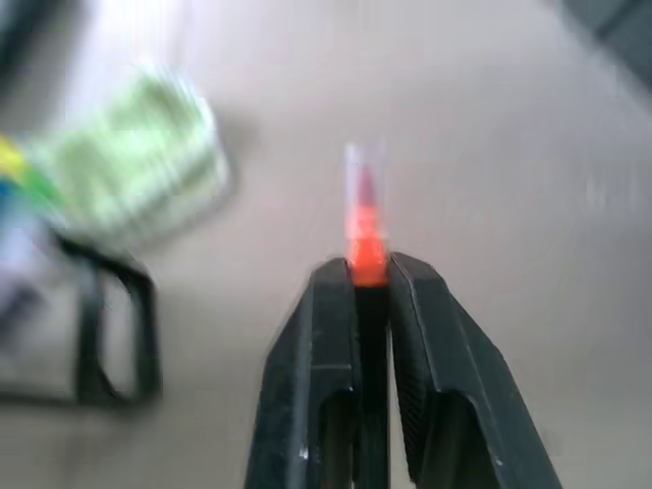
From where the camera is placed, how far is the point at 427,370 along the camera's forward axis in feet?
0.199

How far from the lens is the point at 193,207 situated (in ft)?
0.864

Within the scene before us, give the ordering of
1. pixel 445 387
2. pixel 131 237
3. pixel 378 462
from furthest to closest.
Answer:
pixel 131 237 > pixel 378 462 > pixel 445 387

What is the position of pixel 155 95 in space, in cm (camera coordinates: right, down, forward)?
(-13.7, -12.3, 32.0)

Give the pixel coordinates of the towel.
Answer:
[143, 169]

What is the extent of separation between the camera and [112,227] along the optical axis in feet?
0.809

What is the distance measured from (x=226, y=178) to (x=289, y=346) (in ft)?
0.751

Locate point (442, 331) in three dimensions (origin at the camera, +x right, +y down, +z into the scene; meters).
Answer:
(0.018, 0.013, 0.065)

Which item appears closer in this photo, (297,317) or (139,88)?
(297,317)

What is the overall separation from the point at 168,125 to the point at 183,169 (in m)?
0.057

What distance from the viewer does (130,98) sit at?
32.5cm

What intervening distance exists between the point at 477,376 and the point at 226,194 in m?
0.232

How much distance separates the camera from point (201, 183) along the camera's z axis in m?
0.273

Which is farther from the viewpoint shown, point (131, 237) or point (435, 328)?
point (131, 237)

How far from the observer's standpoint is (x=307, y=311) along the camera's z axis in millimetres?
71

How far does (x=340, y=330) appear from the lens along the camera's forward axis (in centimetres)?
6.6

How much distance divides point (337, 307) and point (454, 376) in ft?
0.073

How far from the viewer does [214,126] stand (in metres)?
0.301
